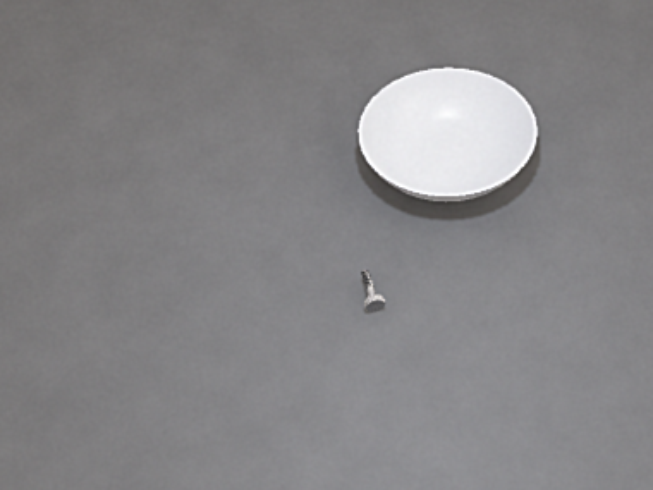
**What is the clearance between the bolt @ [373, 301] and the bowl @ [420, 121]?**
8.8 cm

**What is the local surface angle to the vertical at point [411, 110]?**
47°

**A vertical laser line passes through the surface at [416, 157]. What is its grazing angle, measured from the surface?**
89°

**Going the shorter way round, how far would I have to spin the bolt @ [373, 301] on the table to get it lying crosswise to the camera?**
77°

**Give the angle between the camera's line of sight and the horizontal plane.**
51°

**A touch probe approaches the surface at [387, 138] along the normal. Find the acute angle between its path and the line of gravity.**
41°

